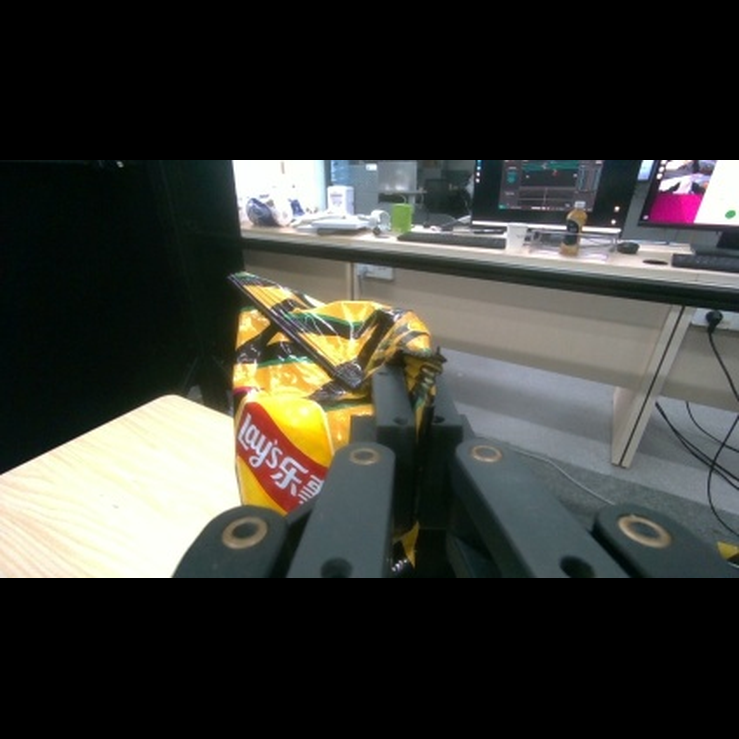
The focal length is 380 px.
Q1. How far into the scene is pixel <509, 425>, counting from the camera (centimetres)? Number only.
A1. 164

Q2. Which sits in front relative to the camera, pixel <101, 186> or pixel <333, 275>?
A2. pixel <101, 186>

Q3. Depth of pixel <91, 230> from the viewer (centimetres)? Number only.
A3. 116

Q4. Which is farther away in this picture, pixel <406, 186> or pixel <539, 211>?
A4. pixel <406, 186>

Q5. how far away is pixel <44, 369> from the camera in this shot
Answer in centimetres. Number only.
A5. 113

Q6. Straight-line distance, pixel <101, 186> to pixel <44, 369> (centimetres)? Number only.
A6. 58

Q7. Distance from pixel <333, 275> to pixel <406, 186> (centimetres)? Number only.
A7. 227

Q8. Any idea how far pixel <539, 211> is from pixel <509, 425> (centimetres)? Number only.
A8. 89

